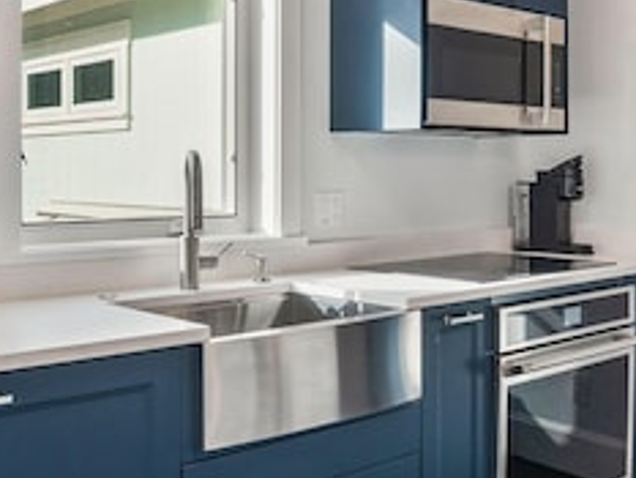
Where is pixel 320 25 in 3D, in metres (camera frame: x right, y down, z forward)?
(0.00, -0.72, 3.08)

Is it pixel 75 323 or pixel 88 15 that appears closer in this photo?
pixel 75 323

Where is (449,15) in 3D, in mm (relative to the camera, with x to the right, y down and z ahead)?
(414, -719, 2945)

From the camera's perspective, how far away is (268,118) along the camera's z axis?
297 cm

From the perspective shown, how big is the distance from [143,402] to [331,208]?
139cm

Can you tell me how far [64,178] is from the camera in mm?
2597

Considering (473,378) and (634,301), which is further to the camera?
(634,301)

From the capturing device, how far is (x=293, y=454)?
2.16m

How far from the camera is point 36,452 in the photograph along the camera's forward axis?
171 centimetres

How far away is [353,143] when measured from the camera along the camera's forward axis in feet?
10.5

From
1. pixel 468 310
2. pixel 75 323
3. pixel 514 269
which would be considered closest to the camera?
pixel 75 323

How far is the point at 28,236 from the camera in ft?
8.01

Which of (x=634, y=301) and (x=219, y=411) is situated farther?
(x=634, y=301)

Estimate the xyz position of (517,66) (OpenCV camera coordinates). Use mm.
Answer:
(688, -601, 3222)

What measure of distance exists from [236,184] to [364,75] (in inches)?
21.9

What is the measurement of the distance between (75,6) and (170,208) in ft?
2.16

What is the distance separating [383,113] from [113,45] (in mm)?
879

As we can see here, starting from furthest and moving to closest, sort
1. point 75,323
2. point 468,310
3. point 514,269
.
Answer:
point 514,269, point 468,310, point 75,323

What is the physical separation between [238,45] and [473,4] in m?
0.79

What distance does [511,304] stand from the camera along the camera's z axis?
2.72 metres

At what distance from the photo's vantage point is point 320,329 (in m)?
2.17

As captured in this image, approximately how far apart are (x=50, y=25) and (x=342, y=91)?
3.31ft

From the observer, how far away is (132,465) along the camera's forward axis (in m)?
1.85
